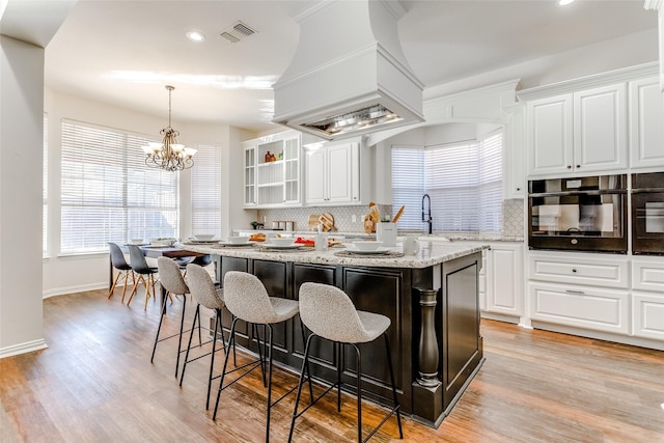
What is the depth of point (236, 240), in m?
2.84
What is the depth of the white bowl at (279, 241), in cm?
250.4
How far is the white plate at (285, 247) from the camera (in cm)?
250.3
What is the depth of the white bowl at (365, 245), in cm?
202.5
